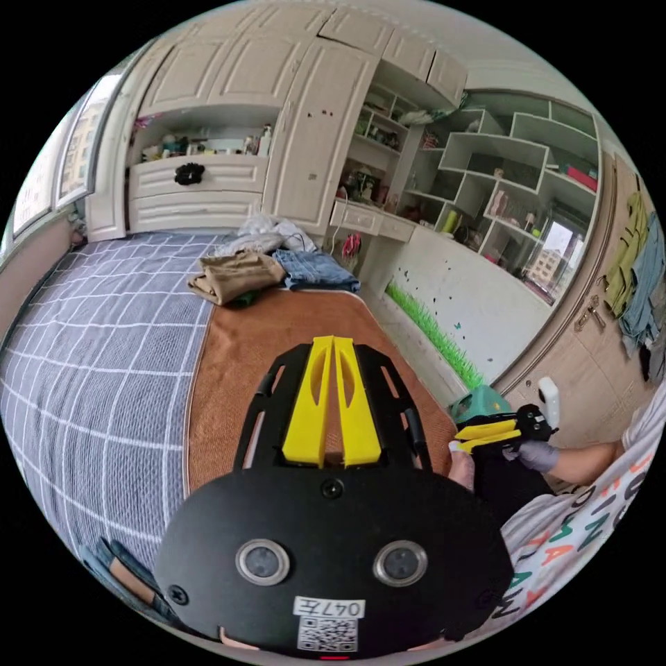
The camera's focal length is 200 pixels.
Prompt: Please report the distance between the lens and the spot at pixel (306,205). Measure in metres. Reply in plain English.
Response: The photo places the spot at pixel (306,205) at a depth of 2.17 m.

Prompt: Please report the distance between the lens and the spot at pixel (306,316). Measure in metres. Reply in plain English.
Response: The photo places the spot at pixel (306,316) at a depth of 1.27 m.

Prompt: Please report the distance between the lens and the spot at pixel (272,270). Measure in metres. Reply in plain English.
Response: The photo places the spot at pixel (272,270) at a depth of 1.39 m.

